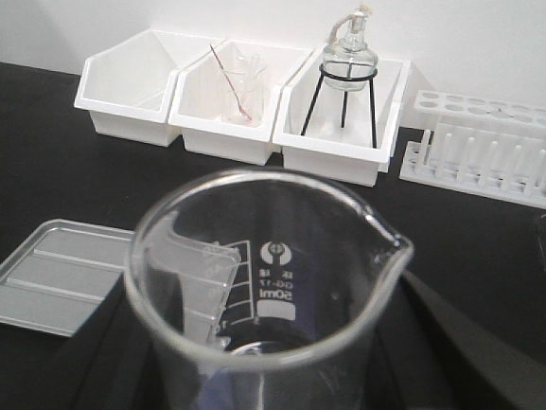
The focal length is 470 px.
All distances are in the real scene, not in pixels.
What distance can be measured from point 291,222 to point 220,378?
5.0cm

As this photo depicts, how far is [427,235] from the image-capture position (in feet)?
1.848

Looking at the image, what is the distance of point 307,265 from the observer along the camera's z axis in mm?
124

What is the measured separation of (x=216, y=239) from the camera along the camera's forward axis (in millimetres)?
118

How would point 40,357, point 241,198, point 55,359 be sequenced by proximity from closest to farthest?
1. point 55,359
2. point 241,198
3. point 40,357

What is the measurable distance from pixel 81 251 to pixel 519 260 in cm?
48.3

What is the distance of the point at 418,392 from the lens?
0.262 feet

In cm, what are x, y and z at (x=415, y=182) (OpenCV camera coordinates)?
(19.9, -3.2, 65.5)

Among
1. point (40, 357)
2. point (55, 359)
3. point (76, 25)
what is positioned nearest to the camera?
point (55, 359)

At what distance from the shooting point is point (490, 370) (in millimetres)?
74

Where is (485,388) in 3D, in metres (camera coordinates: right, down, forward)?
(0.031, 0.027, 0.071)

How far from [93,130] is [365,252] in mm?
729

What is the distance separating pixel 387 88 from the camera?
726 mm

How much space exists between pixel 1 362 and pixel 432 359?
1.392ft

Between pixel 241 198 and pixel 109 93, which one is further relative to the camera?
pixel 109 93

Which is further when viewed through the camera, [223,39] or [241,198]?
[223,39]

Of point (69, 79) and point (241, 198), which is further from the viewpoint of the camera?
point (69, 79)

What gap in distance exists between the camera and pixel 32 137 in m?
0.730

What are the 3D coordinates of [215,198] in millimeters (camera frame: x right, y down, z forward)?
(-14, -2, 116)

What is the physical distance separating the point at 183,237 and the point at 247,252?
0.022 meters

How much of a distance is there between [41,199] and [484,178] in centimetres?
58.6

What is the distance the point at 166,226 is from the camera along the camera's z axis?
106 mm

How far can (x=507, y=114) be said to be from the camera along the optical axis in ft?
2.029
